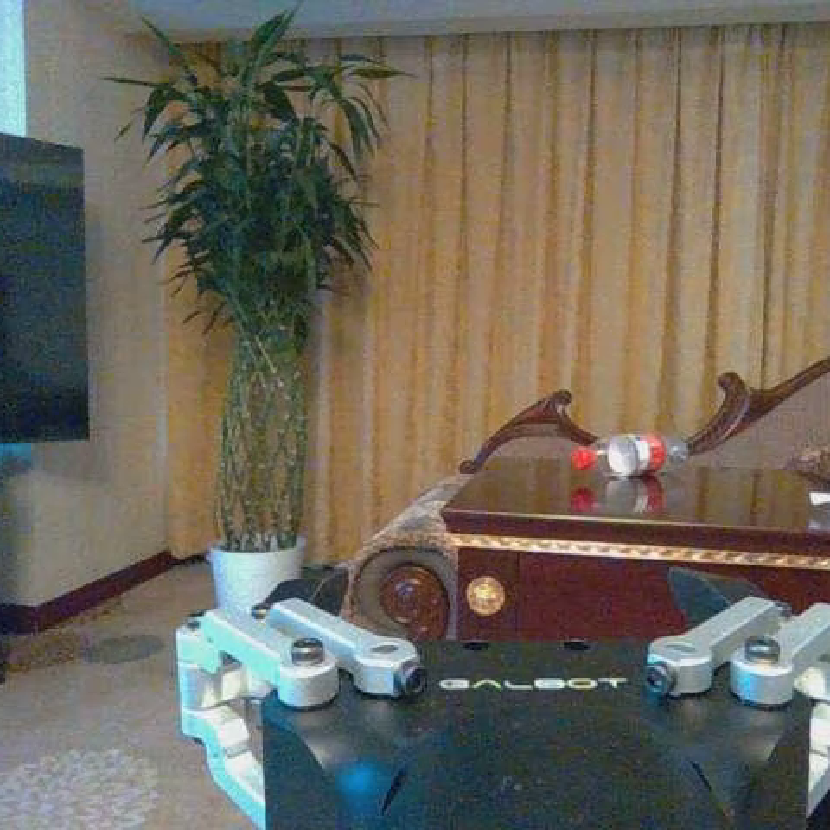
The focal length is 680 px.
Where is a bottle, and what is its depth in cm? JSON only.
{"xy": [621, 457], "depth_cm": 101.9}
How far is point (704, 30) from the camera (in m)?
2.684
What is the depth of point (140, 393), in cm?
291.5
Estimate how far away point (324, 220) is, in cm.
228.6
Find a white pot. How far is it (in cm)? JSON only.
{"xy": [244, 574], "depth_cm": 225.9}
